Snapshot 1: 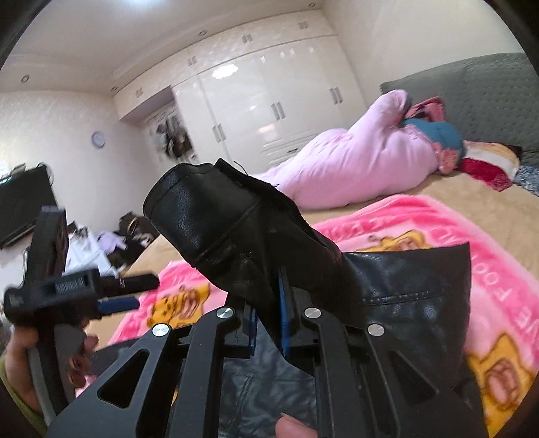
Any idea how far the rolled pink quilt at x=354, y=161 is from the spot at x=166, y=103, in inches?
129.2 inches
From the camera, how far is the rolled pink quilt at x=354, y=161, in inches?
26.3 inches
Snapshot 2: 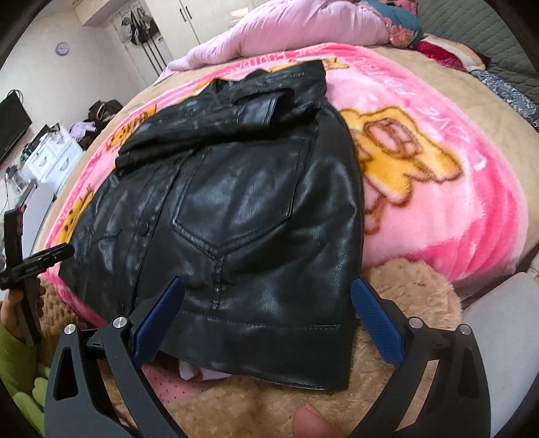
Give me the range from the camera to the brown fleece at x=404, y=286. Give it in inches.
4.6 inches
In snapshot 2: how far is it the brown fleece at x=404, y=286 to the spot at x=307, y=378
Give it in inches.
3.5 inches
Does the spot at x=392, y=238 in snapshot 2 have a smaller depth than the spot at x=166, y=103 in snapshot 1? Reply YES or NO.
YES
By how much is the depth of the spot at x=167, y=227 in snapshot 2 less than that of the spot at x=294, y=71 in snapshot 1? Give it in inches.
75.5 inches
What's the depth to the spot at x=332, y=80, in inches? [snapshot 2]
13.3 inches
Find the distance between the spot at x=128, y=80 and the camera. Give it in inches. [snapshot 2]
86.3 inches
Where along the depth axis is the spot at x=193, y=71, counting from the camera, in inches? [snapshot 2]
38.1 inches
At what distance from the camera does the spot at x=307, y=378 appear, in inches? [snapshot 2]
3.9 inches
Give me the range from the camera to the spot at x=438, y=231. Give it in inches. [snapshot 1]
15.7 inches
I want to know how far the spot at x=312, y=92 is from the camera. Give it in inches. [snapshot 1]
87.5 inches
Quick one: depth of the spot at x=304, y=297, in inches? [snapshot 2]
5.0 inches
